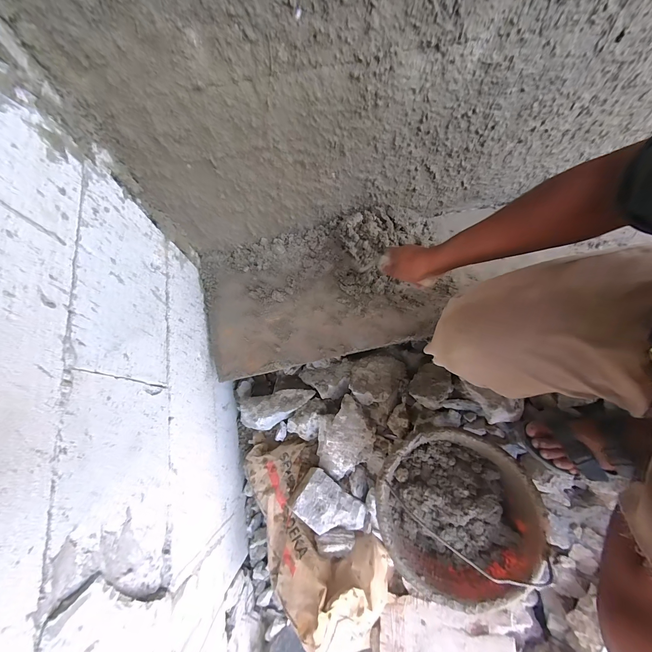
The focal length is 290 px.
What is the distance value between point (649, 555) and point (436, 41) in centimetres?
62.7

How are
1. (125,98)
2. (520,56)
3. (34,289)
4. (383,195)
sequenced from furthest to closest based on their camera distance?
(383,195)
(520,56)
(125,98)
(34,289)

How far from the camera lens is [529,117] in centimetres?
54.1

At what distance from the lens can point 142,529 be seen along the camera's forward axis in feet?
1.243

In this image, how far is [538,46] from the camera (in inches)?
16.71

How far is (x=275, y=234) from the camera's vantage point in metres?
0.714

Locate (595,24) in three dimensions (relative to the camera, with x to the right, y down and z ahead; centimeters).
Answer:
(39.2, -43.7, 41.4)

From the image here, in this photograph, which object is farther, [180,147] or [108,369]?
[180,147]

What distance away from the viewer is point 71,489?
0.932ft

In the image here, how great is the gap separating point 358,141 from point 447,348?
39.8 centimetres

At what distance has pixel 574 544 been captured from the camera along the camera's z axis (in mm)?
522

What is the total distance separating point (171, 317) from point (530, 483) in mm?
676

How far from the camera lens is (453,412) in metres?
0.646

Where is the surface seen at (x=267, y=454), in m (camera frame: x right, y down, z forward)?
(-0.153, 0.335, 0.745)

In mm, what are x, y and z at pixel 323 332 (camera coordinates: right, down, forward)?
(-6, 14, 677)

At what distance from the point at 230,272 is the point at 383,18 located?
555 mm

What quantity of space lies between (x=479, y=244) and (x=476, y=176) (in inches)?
14.05

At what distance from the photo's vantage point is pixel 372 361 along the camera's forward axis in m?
0.680

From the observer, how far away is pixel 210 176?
0.520 meters

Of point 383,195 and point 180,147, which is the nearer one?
point 180,147

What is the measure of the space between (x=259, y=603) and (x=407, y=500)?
1.811 ft

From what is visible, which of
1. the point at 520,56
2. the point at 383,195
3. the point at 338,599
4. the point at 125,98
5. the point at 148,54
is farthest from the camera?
the point at 383,195

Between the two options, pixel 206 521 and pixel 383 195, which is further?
pixel 383 195
